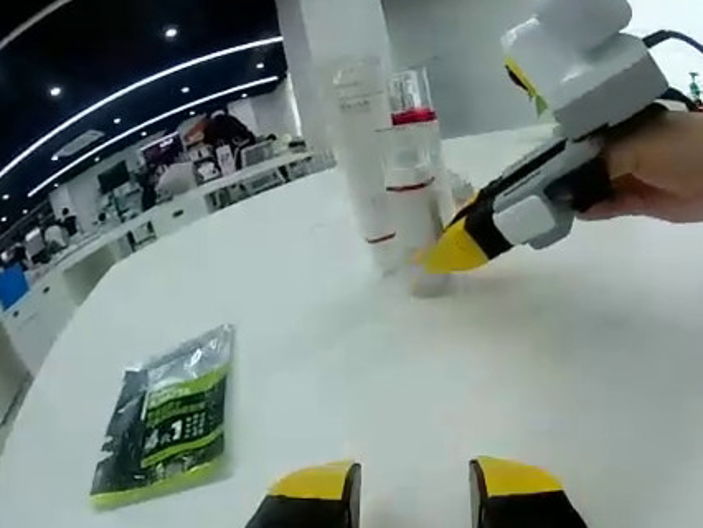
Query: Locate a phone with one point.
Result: The camera can't see the phone from here.
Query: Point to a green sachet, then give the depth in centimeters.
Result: (169, 413), 19.9 cm
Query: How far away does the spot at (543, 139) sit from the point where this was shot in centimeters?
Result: 86.1 cm.
